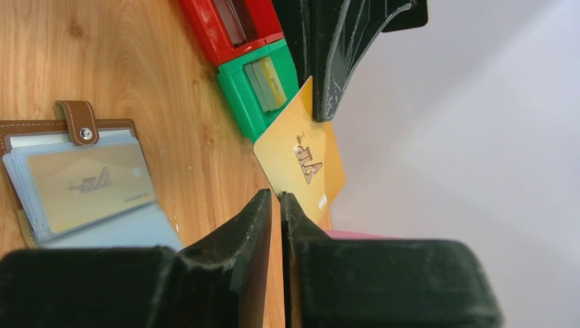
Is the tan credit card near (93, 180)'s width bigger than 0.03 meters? Yes
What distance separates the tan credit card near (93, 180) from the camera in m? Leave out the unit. 0.222
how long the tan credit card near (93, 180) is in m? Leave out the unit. 0.084
